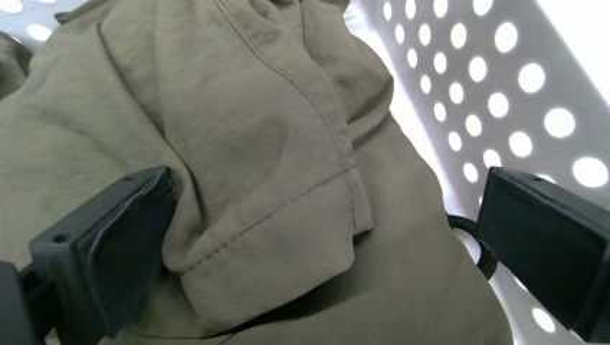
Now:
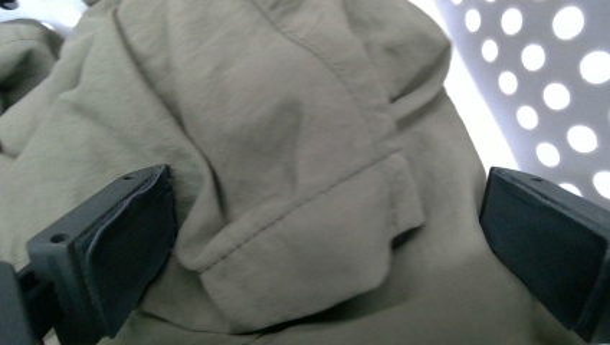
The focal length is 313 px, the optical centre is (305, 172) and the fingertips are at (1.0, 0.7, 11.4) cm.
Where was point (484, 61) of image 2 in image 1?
[421, 92]
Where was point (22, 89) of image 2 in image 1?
out of view
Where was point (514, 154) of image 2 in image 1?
[445, 172]
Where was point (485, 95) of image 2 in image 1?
[422, 121]
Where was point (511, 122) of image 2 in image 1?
[443, 143]
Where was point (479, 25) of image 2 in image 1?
[416, 62]
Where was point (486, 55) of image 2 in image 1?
[423, 87]
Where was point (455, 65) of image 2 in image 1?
[397, 95]
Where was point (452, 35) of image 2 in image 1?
[395, 70]
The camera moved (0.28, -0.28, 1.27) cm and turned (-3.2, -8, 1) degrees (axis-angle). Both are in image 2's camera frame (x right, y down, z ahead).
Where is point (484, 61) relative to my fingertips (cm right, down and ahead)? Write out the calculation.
Same point in image 1: (421, 92)
Lens distortion: small
Without the rotation = (421, 92) rotated by (3.2, 8, -1) degrees = (475, 65)
Disparity in x = 475 - 484 = -9 px, too small to triangulate
Depth by eye ≈ 12.5 cm
Right of the camera = (x - centre x) · depth / focal length = (484 - 305) · 12.5 / 313 = 7.1 cm
Down from the camera = (y - centre y) · depth / focal length = (61 - 172) · 12.5 / 313 = -4.4 cm
From the fingertips = (right, down, depth) - fingertips = (7.1, -4.4, 12.5) - (1.0, 0.7, 11.4) = (6.1, -5.1, 1.1) cm
Between the fingers? no
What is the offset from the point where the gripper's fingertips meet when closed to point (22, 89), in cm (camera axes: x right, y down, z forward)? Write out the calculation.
Same point in image 1: out of view, so can't triangulate
Depth by eye ≈ 11.1 cm
Right of the camera = (x - centre x) · depth / focal length = (22 - 305) · 11.1 / 313 = -10.0 cm
Down from the camera = (y - centre y) · depth / focal length = (89 - 172) · 11.1 / 313 = -2.9 cm
From the fingertips = (right, down, depth) - fingertips = (-10.0, -2.9, 11.1) - (1.0, 0.7, 11.4) = (-11.0, -3.6, -0.3) cm
Between the fingers? no
